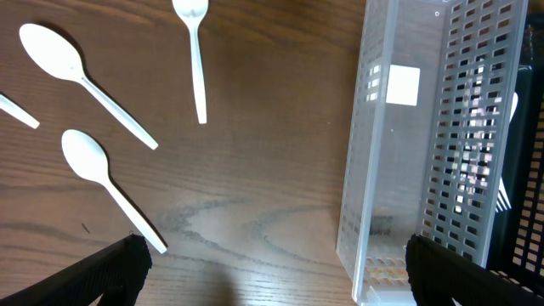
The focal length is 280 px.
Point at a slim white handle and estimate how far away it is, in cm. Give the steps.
Location: (114, 109)
Opposite edges: (81, 79), (156, 147)
Size in pixels = √((156 − 81)² + (147 − 79)²) = 101 px
Physical size ≈ 10.4 cm
Distance = focal length × physical size / size in pixels = 280 × 10.4 / 101 = 28.8 cm
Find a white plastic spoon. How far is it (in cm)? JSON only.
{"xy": [10, 107], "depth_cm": 28.4}
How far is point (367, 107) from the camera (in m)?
0.27
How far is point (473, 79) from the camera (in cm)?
28.8
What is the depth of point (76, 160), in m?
0.30
